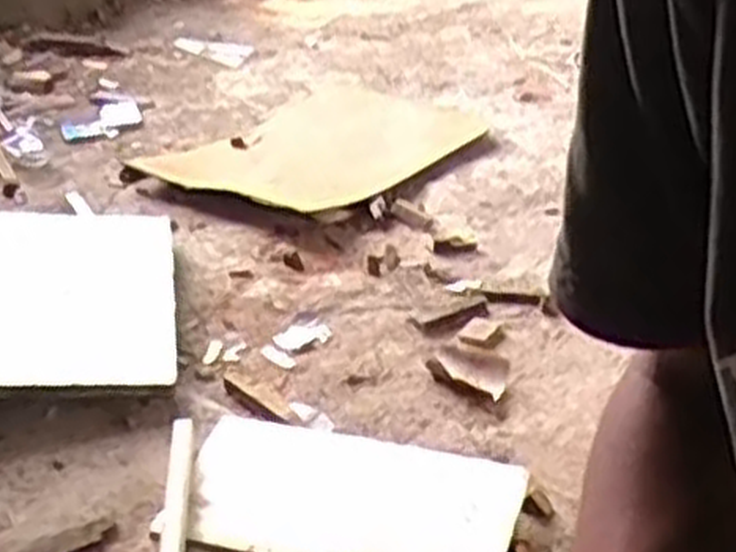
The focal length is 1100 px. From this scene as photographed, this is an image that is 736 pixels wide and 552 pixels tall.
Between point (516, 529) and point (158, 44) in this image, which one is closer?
point (516, 529)

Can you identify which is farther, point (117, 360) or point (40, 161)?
point (40, 161)

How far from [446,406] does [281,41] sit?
1.453m

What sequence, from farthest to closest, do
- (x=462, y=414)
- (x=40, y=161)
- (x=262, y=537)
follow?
(x=40, y=161) > (x=462, y=414) > (x=262, y=537)

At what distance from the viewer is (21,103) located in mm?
2150

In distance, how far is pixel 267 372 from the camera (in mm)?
1342

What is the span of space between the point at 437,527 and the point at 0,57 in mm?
1693

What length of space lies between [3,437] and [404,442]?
1.421 ft

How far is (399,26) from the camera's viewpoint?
2602 millimetres

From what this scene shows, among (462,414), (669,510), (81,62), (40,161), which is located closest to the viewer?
(669,510)

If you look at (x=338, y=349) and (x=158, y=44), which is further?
(x=158, y=44)

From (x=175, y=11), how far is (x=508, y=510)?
1.855 m

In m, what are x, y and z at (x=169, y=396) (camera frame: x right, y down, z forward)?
(-0.223, 0.136, 1.225)

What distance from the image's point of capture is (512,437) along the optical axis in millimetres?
1233

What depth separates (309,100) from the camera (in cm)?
215.9

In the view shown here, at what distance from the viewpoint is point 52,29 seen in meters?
2.467

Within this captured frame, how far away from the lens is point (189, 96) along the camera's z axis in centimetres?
217.0

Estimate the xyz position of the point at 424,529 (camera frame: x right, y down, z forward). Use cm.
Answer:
(5.4, 24.0, 103.7)

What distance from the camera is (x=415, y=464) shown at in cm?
115.9

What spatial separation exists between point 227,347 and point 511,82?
111.9cm

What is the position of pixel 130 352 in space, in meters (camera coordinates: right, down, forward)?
(-0.328, 0.105, 1.500)

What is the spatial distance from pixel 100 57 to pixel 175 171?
2.104 ft

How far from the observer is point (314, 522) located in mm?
1049
